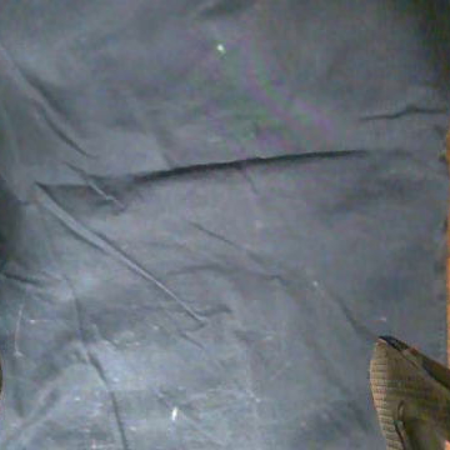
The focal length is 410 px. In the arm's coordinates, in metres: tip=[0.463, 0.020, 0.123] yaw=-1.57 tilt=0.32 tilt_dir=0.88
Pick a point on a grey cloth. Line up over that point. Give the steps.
Grey cloth: pixel (143, 170)
Going straight down, the gripper lands at: (244, 234)
Offset right in the image ≈ -0.058 m
Offset up in the image ≈ 0.033 m
Image right, in the arm's axes = (cos(yaw), sin(yaw)) = (cos(-1.57), sin(-1.57)) = (0.001, -1.000)
Image up, in the arm's axes = (-sin(yaw), cos(yaw)) = (1.000, 0.001)
Move = offset right × image right + offset up × image up = -0.058 × (0.001, -1.000) + 0.033 × (1.000, 0.001) = (0.033, 0.058) m
New position = tip + move = (0.463, 0.020) + (0.033, 0.058) = (0.496, 0.078) m
Length of the move = √(0.033² + 0.058²) = 0.067 m
Already lined up (within 0.02 m)? 0.067 ≥ 0.02, so no
